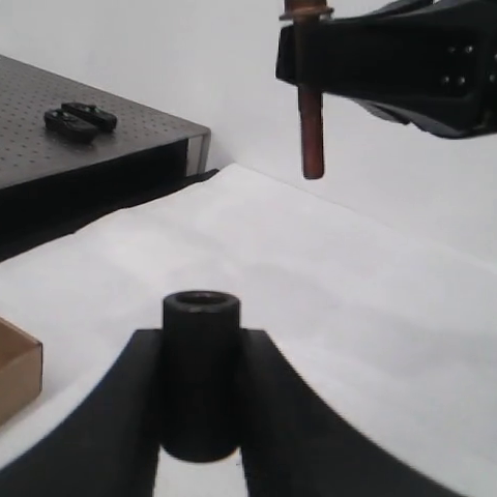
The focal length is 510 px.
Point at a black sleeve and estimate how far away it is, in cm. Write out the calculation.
Position in the image: (202, 382)
Endpoints: (196, 462), (201, 291)
Size in the image = √((201 - 196)² + (462 - 291)²) = 171 px
True size ≈ 3.6 cm
Distance from the camera = focal length × true size / size in the image = 510 × 3.6 / 171 = 10.7 cm
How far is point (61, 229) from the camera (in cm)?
63.0
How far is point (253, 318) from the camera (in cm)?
51.2
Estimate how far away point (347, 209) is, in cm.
78.6
